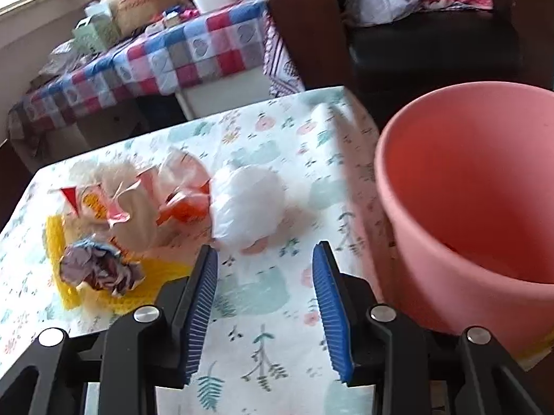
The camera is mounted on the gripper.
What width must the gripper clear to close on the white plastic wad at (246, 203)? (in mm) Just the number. 55
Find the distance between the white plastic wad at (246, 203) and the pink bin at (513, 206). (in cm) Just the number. 27.8
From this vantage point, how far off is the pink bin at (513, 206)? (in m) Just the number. 0.271
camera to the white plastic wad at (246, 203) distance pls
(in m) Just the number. 0.224
